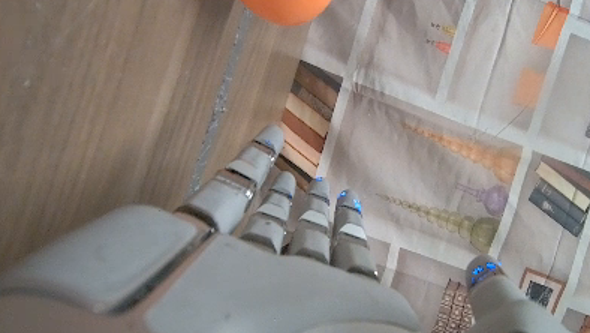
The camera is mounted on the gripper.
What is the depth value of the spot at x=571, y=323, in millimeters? 486
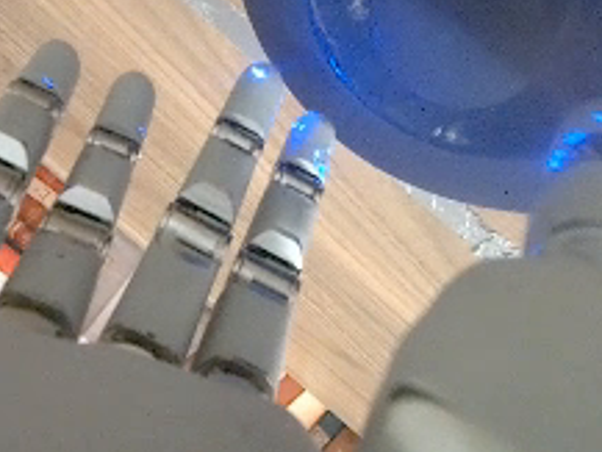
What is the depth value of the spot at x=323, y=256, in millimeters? 373
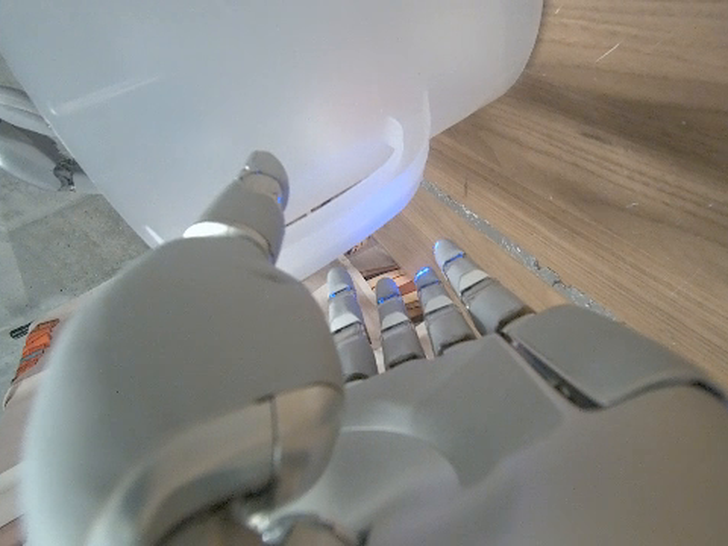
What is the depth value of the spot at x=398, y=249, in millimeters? 693
